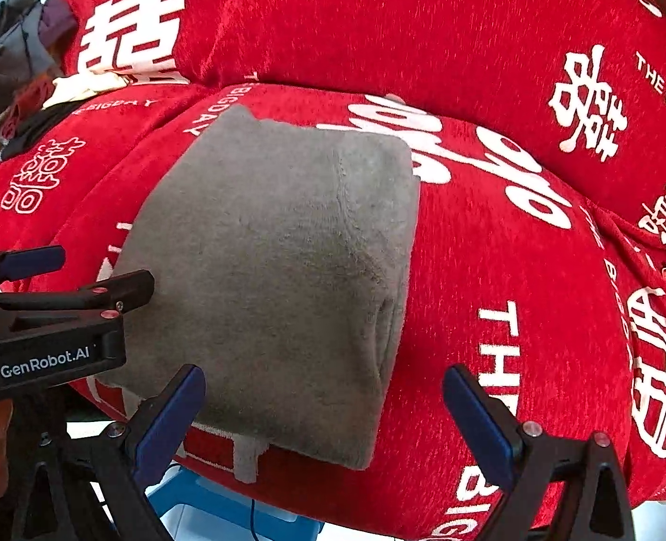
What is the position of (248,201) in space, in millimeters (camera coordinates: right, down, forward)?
(-58, -48, 192)

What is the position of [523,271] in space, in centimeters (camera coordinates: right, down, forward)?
(18.3, -0.1, 23.7)

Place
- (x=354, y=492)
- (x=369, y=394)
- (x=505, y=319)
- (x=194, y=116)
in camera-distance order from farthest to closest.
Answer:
1. (x=194, y=116)
2. (x=505, y=319)
3. (x=354, y=492)
4. (x=369, y=394)

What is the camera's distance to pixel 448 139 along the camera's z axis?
0.36m

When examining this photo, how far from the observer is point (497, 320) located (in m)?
0.21

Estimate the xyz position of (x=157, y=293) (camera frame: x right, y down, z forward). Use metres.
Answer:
(-0.105, 0.013, 0.151)

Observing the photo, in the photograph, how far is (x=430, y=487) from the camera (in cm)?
15.3

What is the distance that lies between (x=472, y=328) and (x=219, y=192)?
215 mm

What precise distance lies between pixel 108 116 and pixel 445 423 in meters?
0.66

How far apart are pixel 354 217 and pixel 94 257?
0.24 metres

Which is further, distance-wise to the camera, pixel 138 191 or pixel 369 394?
pixel 138 191

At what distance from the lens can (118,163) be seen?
1.009 ft

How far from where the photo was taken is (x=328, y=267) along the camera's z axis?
0.543 feet

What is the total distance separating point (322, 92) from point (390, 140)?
10.17 inches

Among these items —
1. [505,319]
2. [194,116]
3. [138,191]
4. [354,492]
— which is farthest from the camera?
[194,116]

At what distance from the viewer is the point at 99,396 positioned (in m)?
0.19

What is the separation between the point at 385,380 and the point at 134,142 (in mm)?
468

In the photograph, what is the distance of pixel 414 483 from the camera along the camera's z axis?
0.15m

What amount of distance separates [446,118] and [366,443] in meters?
0.45

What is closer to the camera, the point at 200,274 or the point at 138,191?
the point at 200,274

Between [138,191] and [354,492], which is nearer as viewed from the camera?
[354,492]

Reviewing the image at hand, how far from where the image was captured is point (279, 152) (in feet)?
0.77

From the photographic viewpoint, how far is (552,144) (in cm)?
34.1
